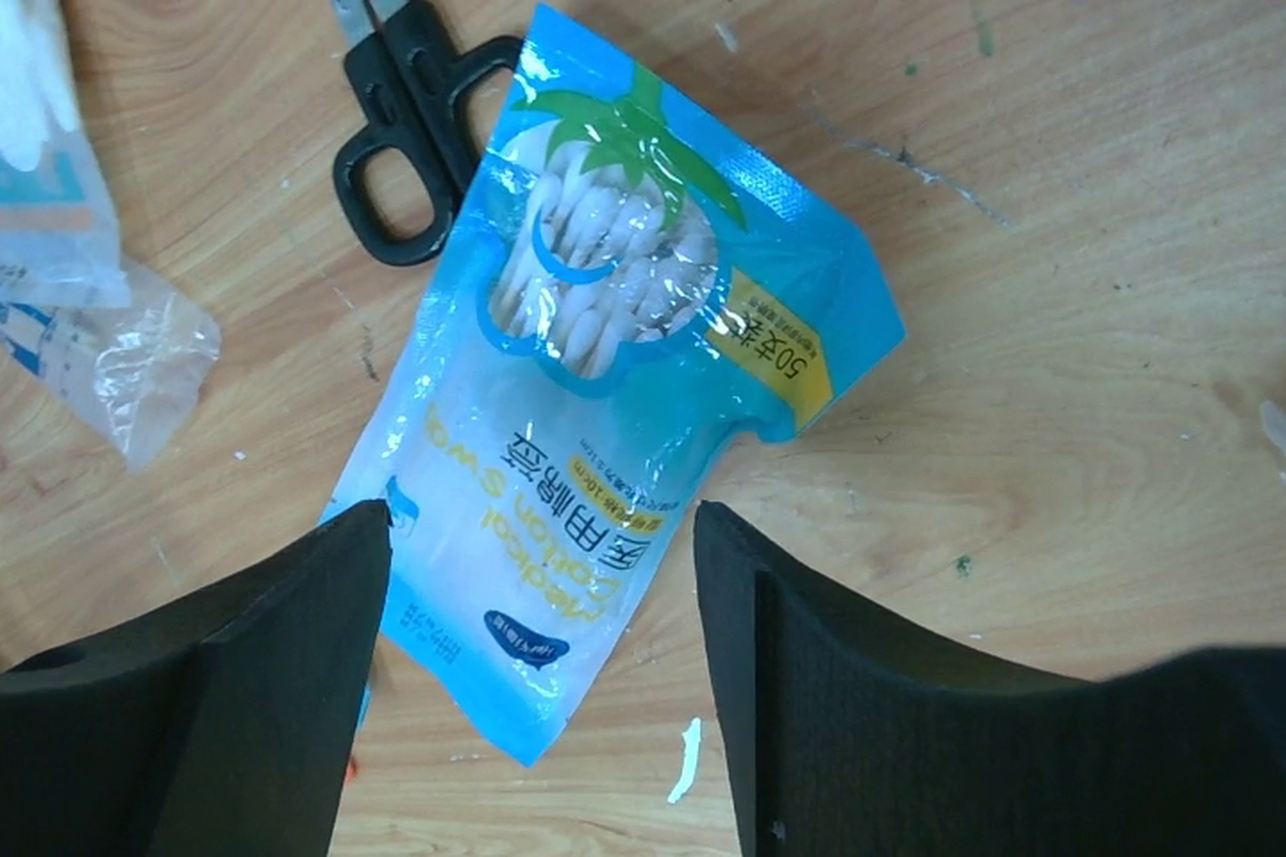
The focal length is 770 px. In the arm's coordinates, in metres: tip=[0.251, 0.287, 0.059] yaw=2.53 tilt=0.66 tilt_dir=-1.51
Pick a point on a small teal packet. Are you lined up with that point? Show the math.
Small teal packet: at (658, 313)
Going straight down, the gripper lands at: (581, 485)
Gap right in the image ~ 0.015 m
Gap up in the image ~ 0.040 m
Image right, in the arm's axes = (cos(yaw), sin(yaw)) = (cos(2.53), sin(2.53)) = (-0.819, 0.574)
Image up, in the arm's axes = (-sin(yaw), cos(yaw)) = (-0.574, -0.819)
Move = gap right * image right + gap up * image up = 0.015 * (-0.819, 0.574) + 0.040 * (-0.574, -0.819) = (-0.035, -0.024) m
Goal = tip + move = (0.251, 0.287) + (-0.035, -0.024) = (0.216, 0.263) m
Length of the move = sqrt((-0.035)**2 + (-0.024)**2) = 0.042 m
Lined up (within 0.02 m)? 0.042 >= 0.02, so no
